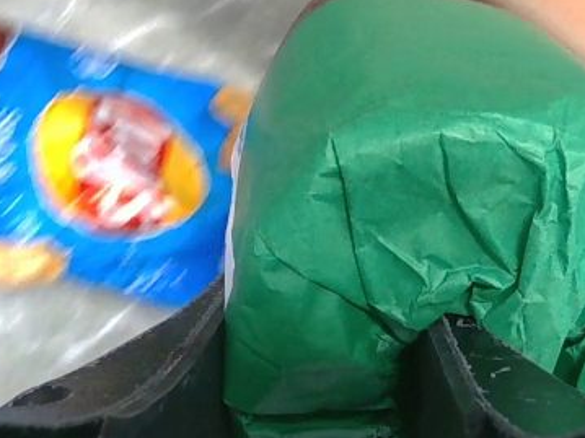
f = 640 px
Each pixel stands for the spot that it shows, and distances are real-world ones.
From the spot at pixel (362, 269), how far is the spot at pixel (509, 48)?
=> Somewhere around 57 mm.
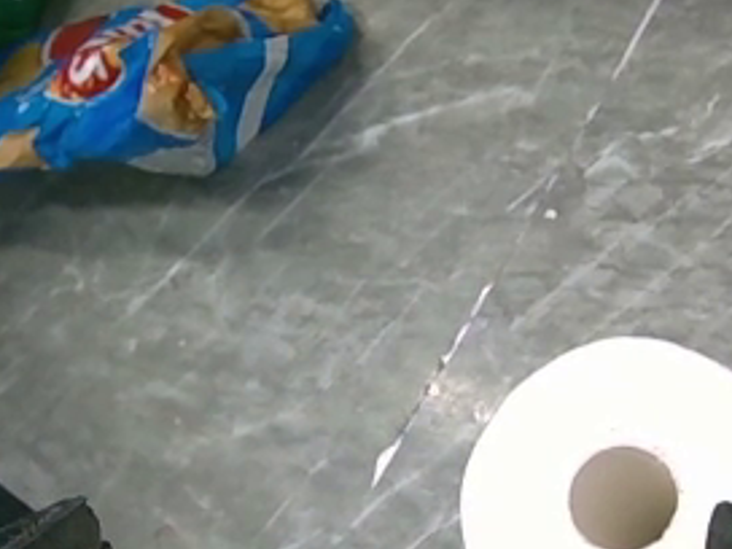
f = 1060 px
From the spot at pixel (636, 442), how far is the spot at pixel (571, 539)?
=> Somewhere around 37 mm.
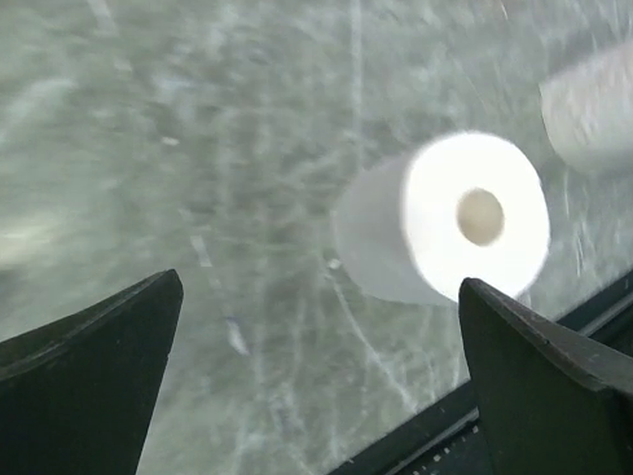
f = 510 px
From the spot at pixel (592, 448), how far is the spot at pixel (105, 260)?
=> Somewhere around 302 mm.
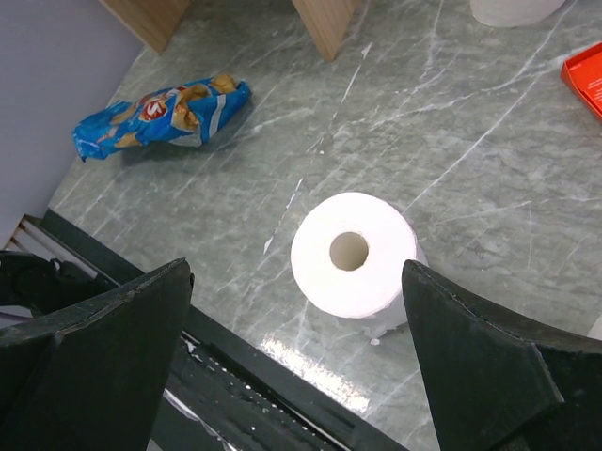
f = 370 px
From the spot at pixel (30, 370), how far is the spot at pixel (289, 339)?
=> Somewhere around 370 mm.
